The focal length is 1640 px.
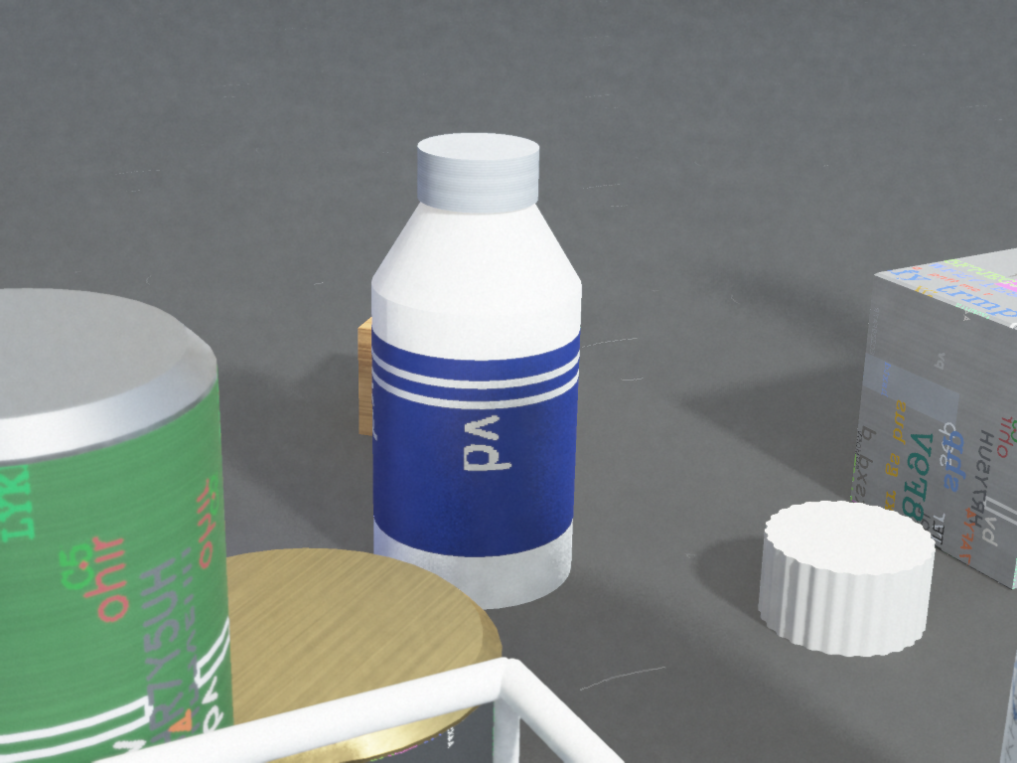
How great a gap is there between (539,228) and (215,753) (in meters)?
0.203

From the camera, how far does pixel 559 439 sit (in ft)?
1.364

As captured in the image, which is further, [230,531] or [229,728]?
[230,531]

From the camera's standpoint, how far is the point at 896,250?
2.425 feet

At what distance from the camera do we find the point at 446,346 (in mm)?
396

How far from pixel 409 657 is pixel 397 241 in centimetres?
12.1

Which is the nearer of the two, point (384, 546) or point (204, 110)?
point (384, 546)

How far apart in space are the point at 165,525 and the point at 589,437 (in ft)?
1.007

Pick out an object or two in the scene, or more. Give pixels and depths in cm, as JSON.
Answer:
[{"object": "cap", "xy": [845, 577], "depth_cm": 39.6}]

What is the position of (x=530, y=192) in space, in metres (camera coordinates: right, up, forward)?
(0.005, 0.046, 0.401)

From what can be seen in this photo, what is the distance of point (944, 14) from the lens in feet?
4.743

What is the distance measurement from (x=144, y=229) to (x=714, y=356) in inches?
11.27

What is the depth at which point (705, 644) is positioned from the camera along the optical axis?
407 millimetres

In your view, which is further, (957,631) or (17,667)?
(957,631)

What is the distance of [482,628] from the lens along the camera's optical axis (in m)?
0.341

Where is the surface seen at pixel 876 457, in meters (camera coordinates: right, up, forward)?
(0.106, -0.022, 0.473)

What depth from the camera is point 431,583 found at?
14.14 inches

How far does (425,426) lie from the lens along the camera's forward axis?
0.405 m
